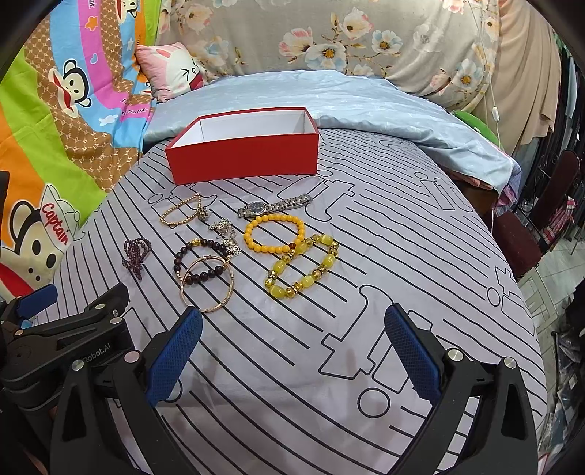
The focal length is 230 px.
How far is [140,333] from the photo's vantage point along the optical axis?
16.4 cm

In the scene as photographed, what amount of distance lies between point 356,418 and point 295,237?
7.33 inches

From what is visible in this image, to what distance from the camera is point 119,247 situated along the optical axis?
23.3 centimetres

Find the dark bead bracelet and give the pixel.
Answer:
(201,263)

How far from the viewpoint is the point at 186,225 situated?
25.9 centimetres

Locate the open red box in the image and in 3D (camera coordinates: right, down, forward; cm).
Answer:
(243,161), at (-7.1, -12.2, 30.4)

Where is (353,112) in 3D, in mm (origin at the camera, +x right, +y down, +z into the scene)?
(151, -339, 490)

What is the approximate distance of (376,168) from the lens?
0.346 metres

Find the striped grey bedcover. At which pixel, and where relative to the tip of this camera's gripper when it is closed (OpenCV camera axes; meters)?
(366, 292), offset (0.066, 0.006, 0.069)

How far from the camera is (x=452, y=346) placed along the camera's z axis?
153 mm

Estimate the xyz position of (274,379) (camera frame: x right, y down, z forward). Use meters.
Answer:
(-0.014, 0.098, 0.146)

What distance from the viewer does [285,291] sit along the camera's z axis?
19.6 centimetres

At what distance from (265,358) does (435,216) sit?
27.3cm

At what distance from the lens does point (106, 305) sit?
0.325ft

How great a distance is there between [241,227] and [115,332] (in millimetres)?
192

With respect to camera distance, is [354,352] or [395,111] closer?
[354,352]

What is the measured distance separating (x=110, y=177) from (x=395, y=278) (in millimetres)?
618

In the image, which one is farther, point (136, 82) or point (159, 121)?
point (136, 82)

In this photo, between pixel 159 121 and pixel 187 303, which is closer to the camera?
pixel 187 303

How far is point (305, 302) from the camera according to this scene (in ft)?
0.633
